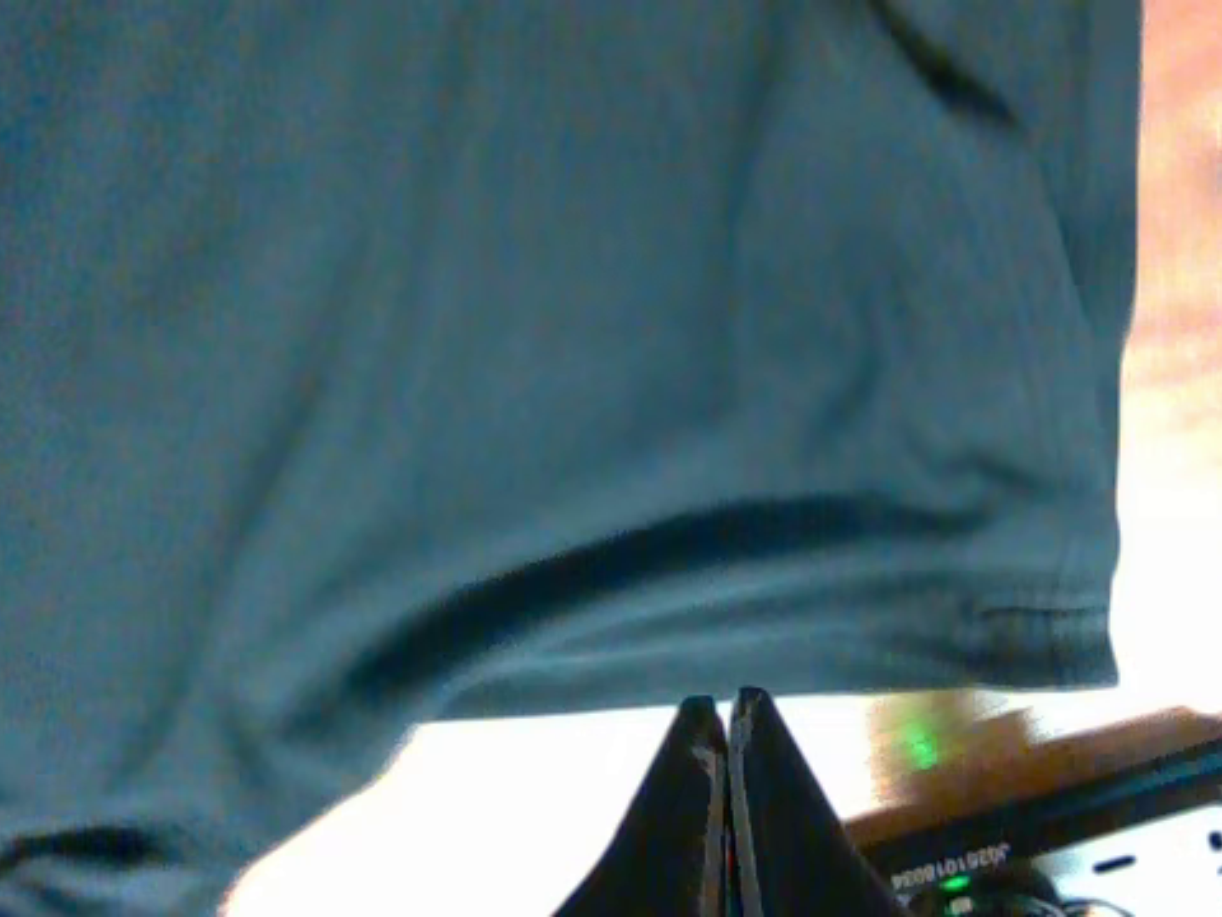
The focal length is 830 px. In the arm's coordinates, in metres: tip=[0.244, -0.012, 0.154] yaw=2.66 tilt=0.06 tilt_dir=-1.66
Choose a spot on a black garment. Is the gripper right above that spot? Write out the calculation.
Black garment: at (515, 342)
Spot straight below the gripper: (736, 368)
Offset right in the picture ≈ -0.066 m
Offset up in the picture ≈ 0.008 m
Picture right, in the arm's axes = (cos(yaw), sin(yaw)) = (cos(2.66), sin(2.66)) = (-0.886, 0.463)
Picture up, in the arm's axes = (-sin(yaw), cos(yaw)) = (-0.463, -0.886)
Move = offset right × picture right + offset up × picture up = -0.066 × (-0.886, 0.463) + 0.008 × (-0.463, -0.886) = (0.055, -0.038) m
New position = tip + move = (0.244, -0.012) + (0.055, -0.038) = (0.299, -0.050) m
Distance to move = √(0.055² + (-0.038)²) = 0.067 m
Lined up (within 0.02 m)? 0.067 ≥ 0.02, so no
